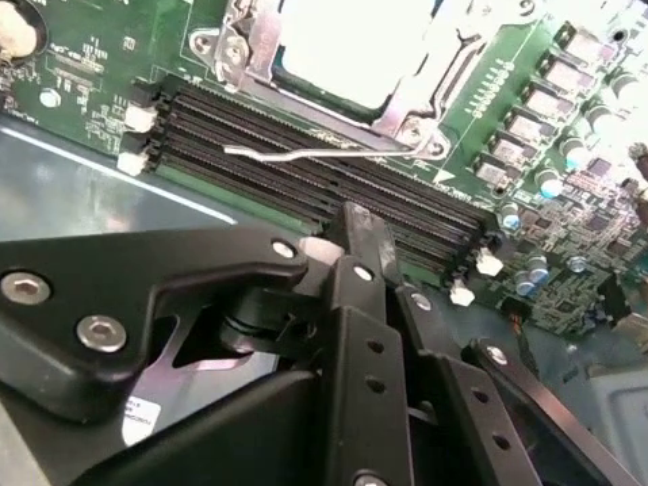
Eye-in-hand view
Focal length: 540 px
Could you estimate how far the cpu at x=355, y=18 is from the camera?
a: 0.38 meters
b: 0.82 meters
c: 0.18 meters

c: 0.18 meters

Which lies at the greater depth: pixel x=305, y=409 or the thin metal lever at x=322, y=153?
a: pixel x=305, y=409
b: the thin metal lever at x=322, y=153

b: the thin metal lever at x=322, y=153

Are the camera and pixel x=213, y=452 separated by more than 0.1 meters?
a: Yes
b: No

b: No

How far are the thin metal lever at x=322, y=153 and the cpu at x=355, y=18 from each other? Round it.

0.05 meters

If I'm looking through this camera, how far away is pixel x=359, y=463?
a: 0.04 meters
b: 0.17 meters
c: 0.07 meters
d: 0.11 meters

c: 0.07 meters

